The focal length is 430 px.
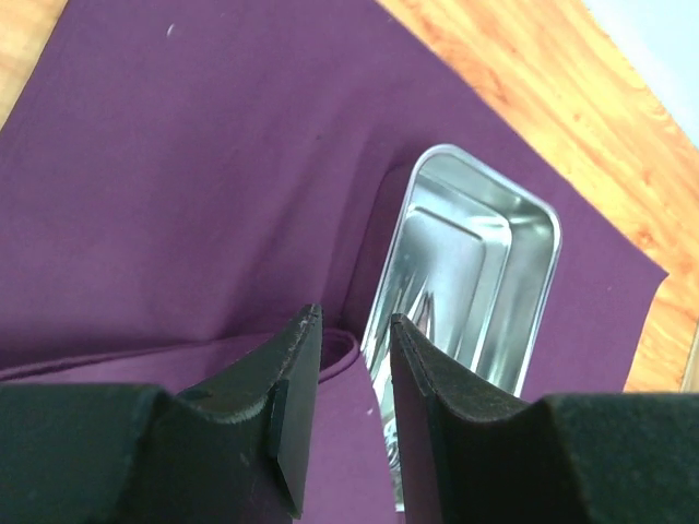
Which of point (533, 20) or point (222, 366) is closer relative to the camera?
point (222, 366)

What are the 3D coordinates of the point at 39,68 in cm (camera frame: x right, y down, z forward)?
(-14.9, -9.3, 19.9)

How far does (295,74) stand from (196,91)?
0.062m

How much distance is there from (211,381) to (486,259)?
12.34 inches

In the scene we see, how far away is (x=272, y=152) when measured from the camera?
10.19 inches

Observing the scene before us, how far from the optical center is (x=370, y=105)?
292 millimetres

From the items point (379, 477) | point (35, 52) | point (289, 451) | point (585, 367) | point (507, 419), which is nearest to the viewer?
point (507, 419)

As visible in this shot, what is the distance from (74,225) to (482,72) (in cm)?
30.8

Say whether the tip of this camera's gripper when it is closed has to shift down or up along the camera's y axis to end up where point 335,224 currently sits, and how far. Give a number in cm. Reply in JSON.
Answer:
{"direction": "up", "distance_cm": 4.6}

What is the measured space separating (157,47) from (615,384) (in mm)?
546

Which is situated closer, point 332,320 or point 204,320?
point 204,320

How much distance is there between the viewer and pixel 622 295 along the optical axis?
478 millimetres

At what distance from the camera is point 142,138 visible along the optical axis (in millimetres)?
223

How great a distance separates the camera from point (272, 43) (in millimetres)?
253

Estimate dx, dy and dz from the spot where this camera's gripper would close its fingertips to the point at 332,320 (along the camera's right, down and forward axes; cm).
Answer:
(-1.5, 1.8, 14.0)

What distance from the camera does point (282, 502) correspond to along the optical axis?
0.267ft

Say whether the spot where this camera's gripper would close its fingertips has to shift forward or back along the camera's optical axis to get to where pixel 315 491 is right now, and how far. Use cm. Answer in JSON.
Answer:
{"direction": "forward", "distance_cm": 7.9}

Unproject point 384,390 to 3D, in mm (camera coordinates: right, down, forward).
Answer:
(21, 91, 313)

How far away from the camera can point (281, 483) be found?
0.078 meters

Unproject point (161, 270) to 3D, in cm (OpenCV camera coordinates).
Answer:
(-10.7, 0.2, 23.2)

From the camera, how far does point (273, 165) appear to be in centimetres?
26.0

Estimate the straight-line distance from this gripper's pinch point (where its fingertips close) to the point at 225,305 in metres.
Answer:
0.128

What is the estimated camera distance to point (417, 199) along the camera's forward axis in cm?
31.9

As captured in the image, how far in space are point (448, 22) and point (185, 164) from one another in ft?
0.742

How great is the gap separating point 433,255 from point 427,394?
10.28 inches

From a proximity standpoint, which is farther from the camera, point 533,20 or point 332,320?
point 533,20

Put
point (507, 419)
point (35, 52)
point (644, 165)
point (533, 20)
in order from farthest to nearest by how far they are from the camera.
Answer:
point (644, 165) > point (533, 20) > point (35, 52) > point (507, 419)
